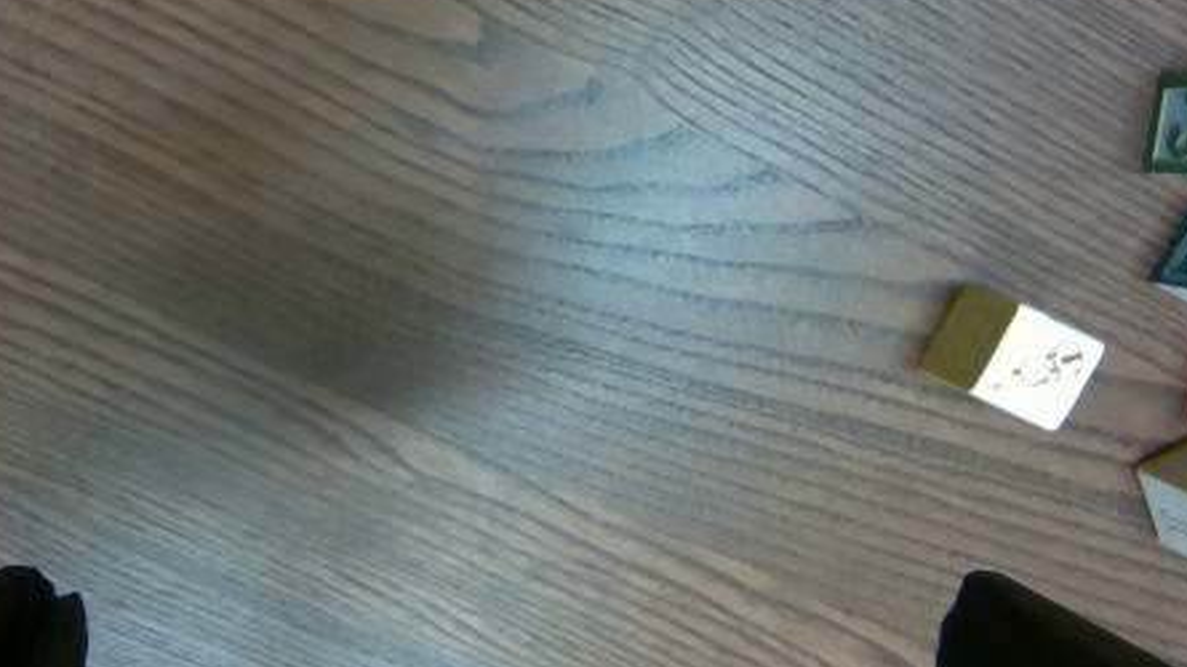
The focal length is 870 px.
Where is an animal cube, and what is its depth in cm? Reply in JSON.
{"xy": [1006, 353], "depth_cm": 25.1}
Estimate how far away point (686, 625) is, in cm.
29.6
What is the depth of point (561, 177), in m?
0.265
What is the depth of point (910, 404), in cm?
28.5
